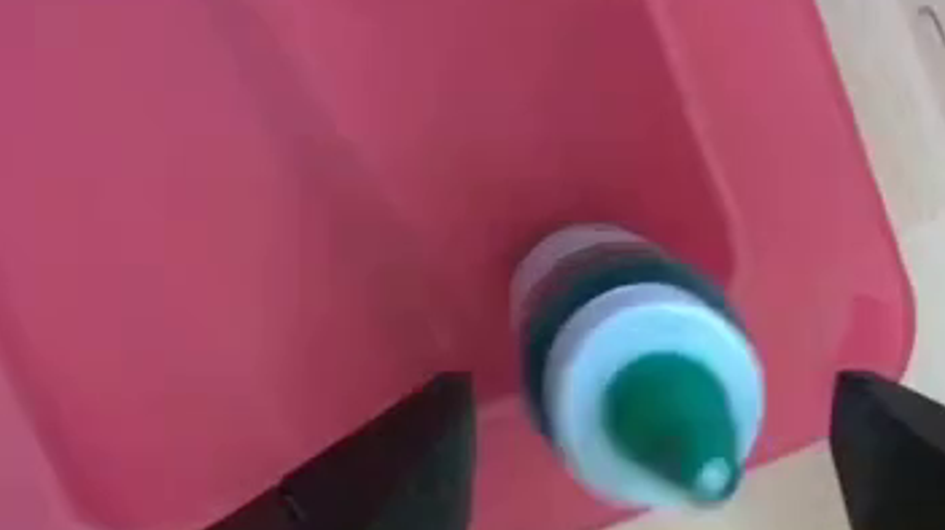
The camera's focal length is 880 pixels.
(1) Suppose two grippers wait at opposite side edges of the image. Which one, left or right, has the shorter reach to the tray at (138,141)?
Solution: left
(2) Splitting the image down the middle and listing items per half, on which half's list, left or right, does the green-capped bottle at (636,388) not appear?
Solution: left
